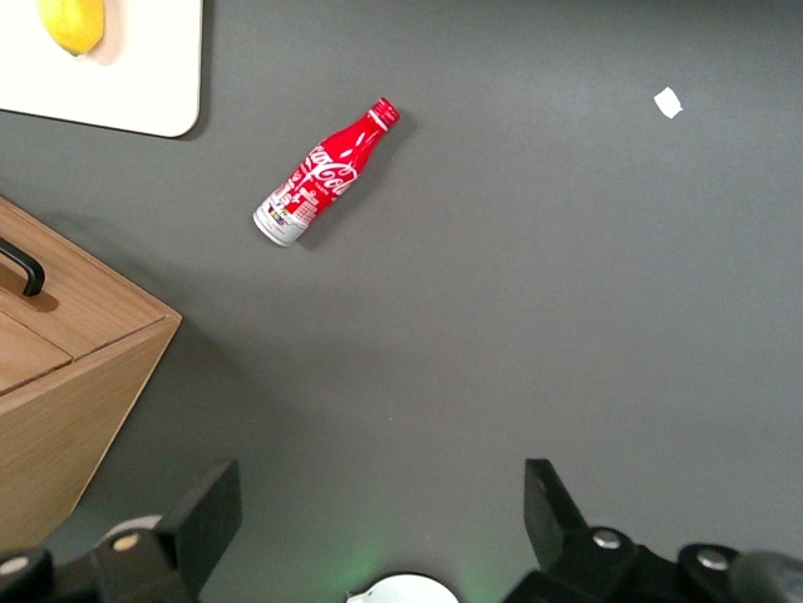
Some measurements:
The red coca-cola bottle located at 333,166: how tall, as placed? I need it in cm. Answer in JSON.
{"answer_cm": 5.5}

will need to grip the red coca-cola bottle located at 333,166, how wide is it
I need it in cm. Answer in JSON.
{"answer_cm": 5.1}

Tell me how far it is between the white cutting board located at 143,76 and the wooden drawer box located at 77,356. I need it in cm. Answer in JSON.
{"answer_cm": 31.0}

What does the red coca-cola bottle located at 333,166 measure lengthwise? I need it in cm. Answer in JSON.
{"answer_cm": 18.4}

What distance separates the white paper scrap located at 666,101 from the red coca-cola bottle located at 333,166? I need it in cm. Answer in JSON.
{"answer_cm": 35.2}

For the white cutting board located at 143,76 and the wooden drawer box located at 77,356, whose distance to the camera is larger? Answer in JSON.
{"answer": "white cutting board"}

